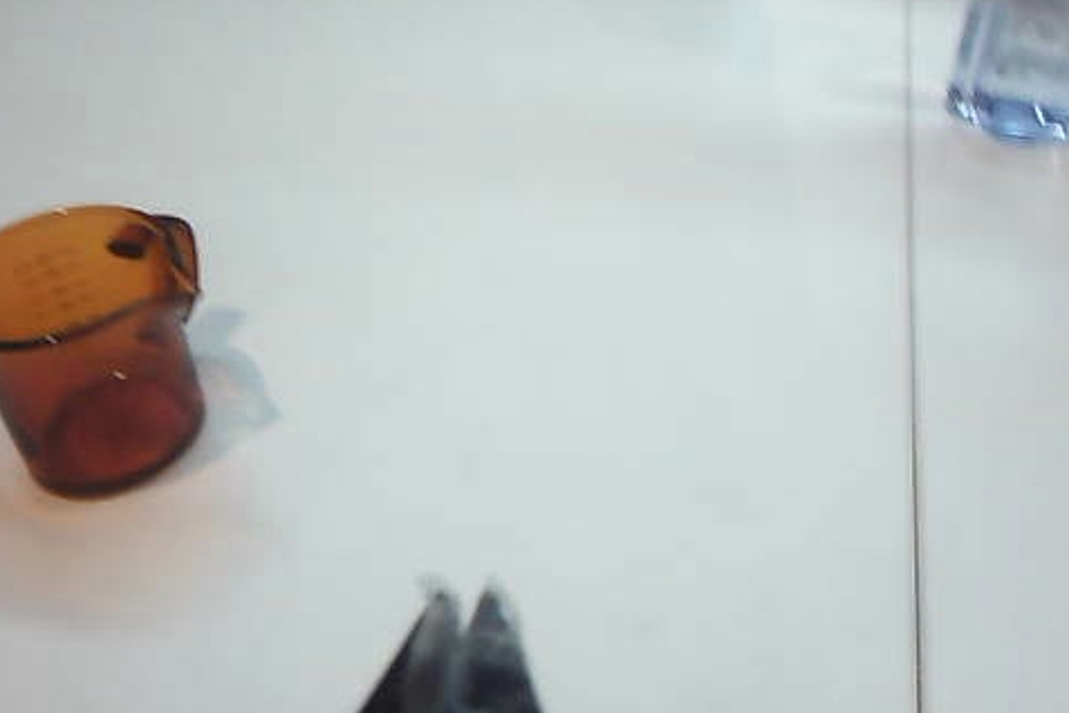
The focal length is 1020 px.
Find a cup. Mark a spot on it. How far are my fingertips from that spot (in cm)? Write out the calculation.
Where the fingertips would meet: at (469, 611), depth ≈ 9.6 cm
Cup: at (66, 306), depth ≈ 28.9 cm
Ahead = object depth - fingertip depth = 28.9 - 9.6 = 19.3 cm
Right of the fingertips ≈ -13.2 cm
Down from the fingertips ≈ -1.1 cm
Total distance = sqrt(ahead^2 + right^2 + down^2) = sqrt(19.3^2 + (-13.2)^2 + (-1.1)^2) = 23.4 cm
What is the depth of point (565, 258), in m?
0.364
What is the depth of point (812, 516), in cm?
27.2
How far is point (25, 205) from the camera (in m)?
0.397
